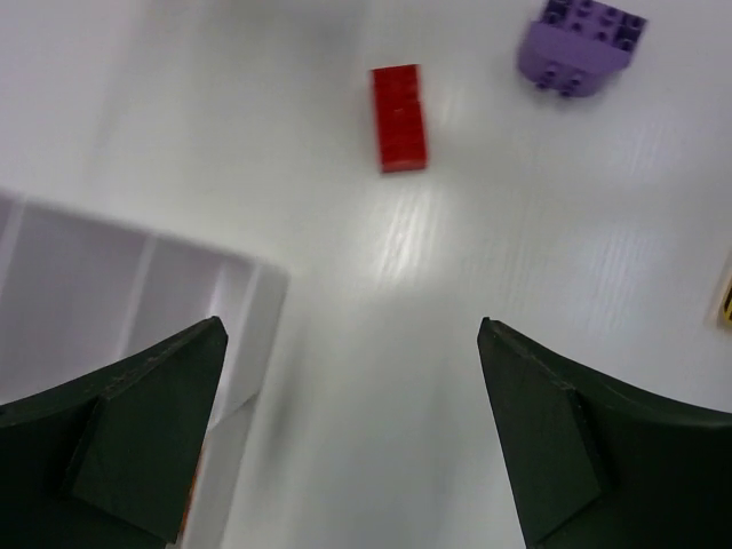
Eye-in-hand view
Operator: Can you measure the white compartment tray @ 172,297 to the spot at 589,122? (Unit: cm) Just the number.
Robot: 27.9
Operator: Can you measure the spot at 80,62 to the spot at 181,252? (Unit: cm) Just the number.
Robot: 18.8
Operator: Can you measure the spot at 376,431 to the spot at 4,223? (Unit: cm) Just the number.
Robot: 22.6
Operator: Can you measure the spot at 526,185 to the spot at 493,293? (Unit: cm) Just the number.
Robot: 7.3
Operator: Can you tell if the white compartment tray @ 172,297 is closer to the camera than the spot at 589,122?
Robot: yep
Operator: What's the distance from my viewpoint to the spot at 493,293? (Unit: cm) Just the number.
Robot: 28.8
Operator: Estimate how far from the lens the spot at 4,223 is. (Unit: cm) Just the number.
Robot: 19.4
